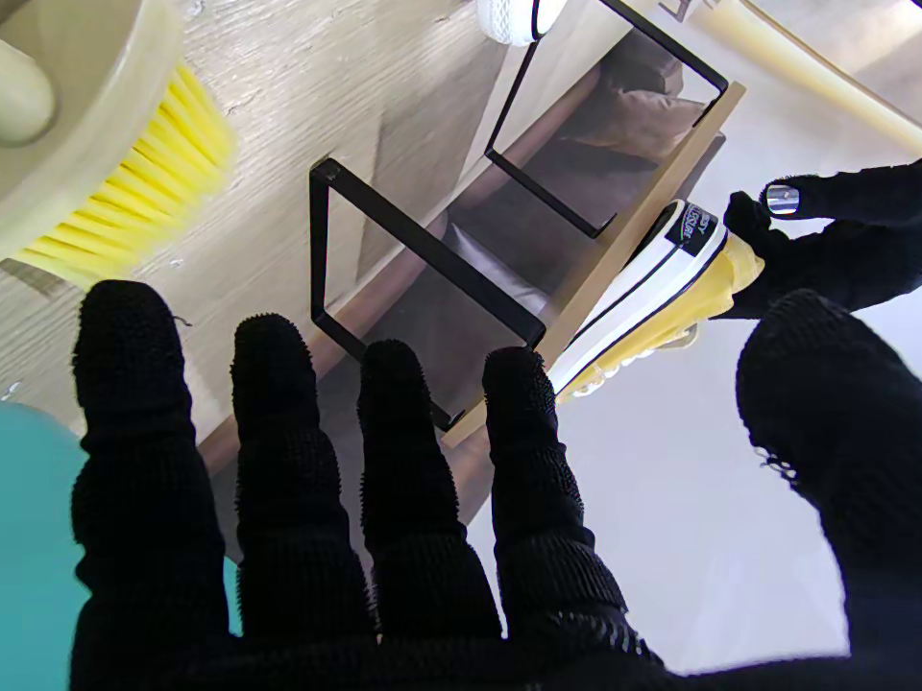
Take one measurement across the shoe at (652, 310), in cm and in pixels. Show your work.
True size ~ 14.8 cm
Endpoints: (579, 396), (724, 227)
Size in the image = sqrt((724 - 579)**2 + (396 - 227)**2) = 223 px
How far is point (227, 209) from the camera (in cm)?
24.6
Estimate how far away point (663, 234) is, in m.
0.29
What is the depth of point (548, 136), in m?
0.64
